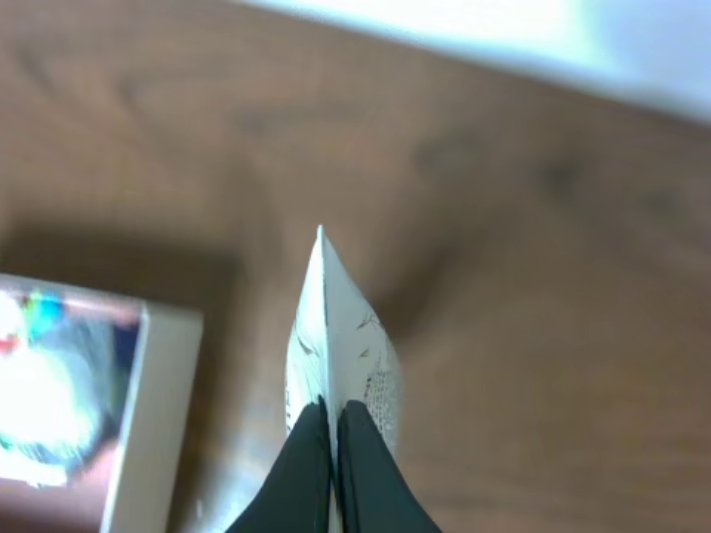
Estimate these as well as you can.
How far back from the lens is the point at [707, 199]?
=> Looks like 34.9 cm.
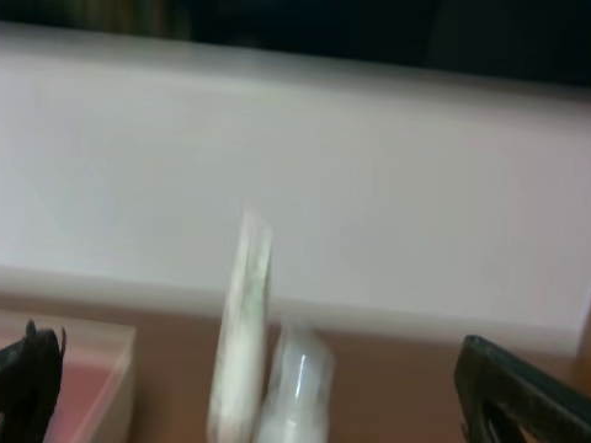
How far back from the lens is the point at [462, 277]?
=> Looks like 67.8 cm.
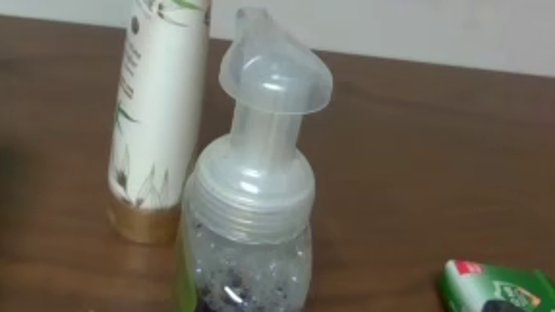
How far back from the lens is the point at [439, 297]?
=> Looks like 37.7 cm.
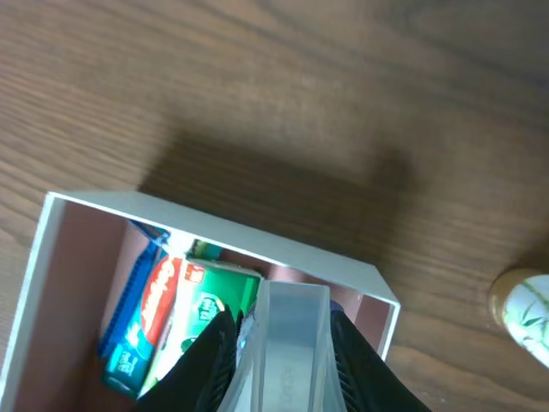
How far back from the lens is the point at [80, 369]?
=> Looks like 27.5 cm.
